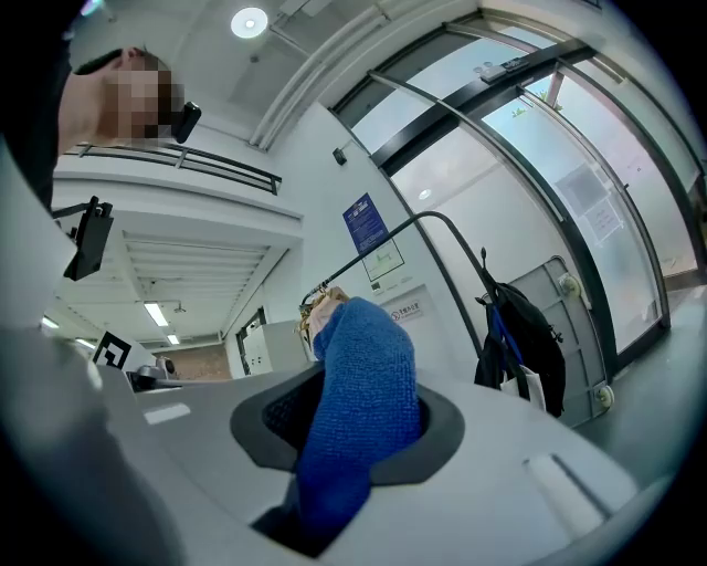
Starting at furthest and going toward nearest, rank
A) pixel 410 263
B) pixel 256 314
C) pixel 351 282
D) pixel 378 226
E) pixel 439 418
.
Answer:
1. pixel 256 314
2. pixel 351 282
3. pixel 378 226
4. pixel 410 263
5. pixel 439 418

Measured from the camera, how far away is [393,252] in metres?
1.118

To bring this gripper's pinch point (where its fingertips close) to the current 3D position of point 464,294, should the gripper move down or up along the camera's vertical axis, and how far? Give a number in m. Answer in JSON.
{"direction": "down", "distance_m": 0.054}

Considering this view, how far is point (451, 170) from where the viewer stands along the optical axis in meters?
1.148

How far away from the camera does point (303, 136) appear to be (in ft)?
6.362

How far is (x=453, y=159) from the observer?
3.691ft

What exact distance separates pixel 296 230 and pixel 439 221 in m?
1.445

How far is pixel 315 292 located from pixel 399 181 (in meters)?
1.313

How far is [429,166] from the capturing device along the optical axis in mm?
1266

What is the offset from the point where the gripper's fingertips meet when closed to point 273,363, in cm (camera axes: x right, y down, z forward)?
(-77.1, 75.9, 133.5)

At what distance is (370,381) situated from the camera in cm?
6.5

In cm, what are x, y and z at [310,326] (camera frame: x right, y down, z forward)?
(-19.1, 21.2, 73.0)

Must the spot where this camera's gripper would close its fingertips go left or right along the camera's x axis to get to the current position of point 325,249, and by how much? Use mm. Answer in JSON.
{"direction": "left", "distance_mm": 257}

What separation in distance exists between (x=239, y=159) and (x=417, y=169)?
8.483 feet

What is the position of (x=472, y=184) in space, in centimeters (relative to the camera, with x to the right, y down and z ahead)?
(94.5, -76.2, 104.8)

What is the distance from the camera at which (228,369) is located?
456.5 cm

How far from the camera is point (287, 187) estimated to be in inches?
82.14

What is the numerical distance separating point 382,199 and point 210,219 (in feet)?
4.618

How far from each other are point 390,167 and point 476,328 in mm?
1639

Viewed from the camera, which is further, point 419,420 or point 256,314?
point 256,314

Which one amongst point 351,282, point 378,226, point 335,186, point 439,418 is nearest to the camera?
point 439,418

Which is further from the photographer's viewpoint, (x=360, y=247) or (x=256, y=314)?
(x=256, y=314)

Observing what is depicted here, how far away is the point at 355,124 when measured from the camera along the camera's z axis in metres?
1.902

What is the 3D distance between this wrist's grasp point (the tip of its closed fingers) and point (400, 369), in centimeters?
4.9

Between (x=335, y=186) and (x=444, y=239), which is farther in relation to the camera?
(x=335, y=186)

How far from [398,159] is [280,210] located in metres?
1.338

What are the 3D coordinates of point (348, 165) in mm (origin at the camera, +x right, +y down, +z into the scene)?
(-42, -1079, 1385)
